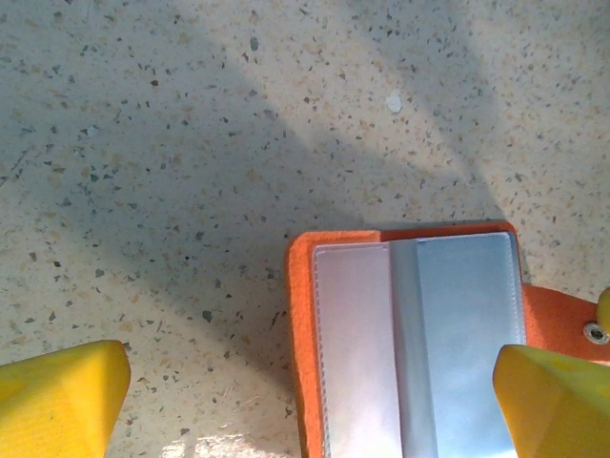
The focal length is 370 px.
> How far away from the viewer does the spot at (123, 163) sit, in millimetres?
about 128 millimetres
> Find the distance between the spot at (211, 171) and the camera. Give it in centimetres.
about 13.7 centimetres
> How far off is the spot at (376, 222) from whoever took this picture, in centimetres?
about 15.5 centimetres
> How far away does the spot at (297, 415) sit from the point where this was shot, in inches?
about 5.3 inches
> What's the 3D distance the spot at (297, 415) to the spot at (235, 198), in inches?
about 3.2 inches
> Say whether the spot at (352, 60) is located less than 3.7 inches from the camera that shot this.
no
